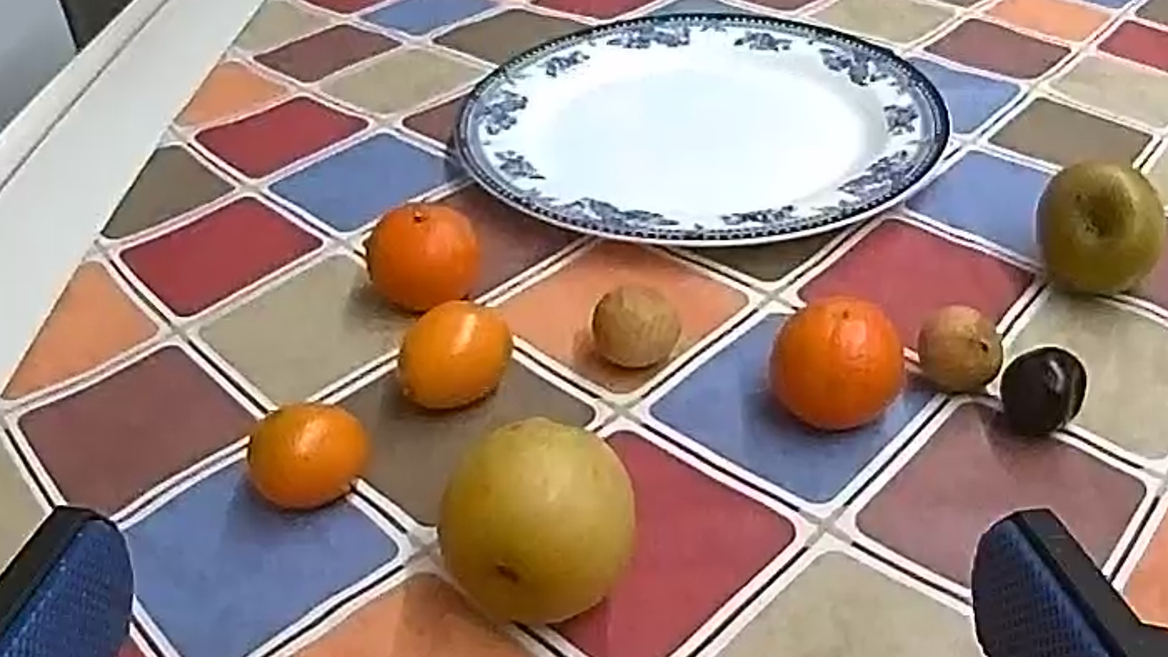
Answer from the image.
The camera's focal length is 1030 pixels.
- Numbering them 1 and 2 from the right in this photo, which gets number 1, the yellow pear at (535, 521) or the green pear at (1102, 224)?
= the green pear
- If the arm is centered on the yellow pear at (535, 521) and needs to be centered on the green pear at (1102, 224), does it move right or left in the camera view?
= right
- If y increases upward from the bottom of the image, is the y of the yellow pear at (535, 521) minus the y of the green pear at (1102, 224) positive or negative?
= negative
